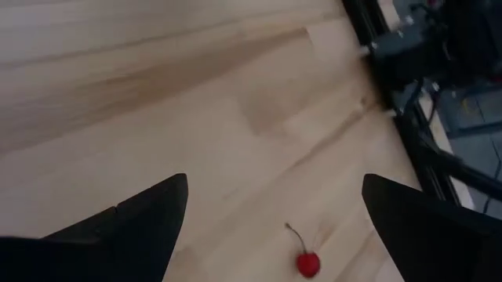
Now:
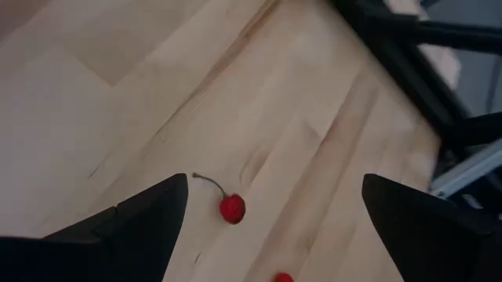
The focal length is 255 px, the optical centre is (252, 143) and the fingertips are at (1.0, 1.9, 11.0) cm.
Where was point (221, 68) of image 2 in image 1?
[322, 147]
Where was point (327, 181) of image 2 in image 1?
[370, 268]
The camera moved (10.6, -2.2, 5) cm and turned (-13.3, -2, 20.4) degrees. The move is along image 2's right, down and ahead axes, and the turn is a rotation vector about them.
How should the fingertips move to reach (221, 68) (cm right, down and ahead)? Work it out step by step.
In image 1: (322, 147)
Lens distortion: small
Without the rotation = (322, 147) rotated by (13.3, 2, -20.4) degrees = (320, 60)
Parallax in x = 320 − 221 = 99 px
Pixels from centre = 320 − 252 = 68 px
Depth = (focal length × move right − pixels from centre × move ahead) ÷ parallax = (255 × 10.6 − 68 × 5) ÷ 99 = (2703 − 340) ÷ 99 = 2363 ÷ 99 = 23.9 cm
Right of the camera = (x − centre x) × depth ÷ focal length = (221 − 252) × 23.9 ÷ 255 = -2.9 cm
Down from the camera = (y − centre y) × depth ÷ focal length = (68 − 143) × 23.9 ÷ 255 = -7.0 cm
Offset = (right, down, depth) − fingertips = (-2.9, -7.0, 23.9) − (1.0, 1.9, 11.0) = (-3.9, -8.9, 12.9) cm
Between the fingers? no
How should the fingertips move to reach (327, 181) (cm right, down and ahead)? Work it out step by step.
In image 1: (370, 268)
Lens distortion: small
Without the rotation = (370, 268) rotated by (13.3, 2, -20.4) degrees = (398, 157)
Parallax in x = 398 − 327 = 71 px
Pixels from centre = 398 − 252 = 146 px
Depth = (focal length × move right − pixels from centre × move ahead) ÷ parallax = (255 × 10.6 − 146 × 5) ÷ 71 = (2703 − 730) ÷ 71 = 1973 ÷ 71 = 27.8 cm
Right of the camera = (x − centre x) × depth ÷ focal length = (327 − 252) × 27.8 ÷ 255 = 8.2 cm
Down from the camera = (y − centre y) × depth ÷ focal length = (181 − 143) × 27.8 ÷ 255 = 4.1 cm
Offset = (right, down, depth) − fingertips = (8.2, 4.1, 27.8) − (1.0, 1.9, 11.0) = (7.2, 2.2, 16.8) cm
Between the fingers? no
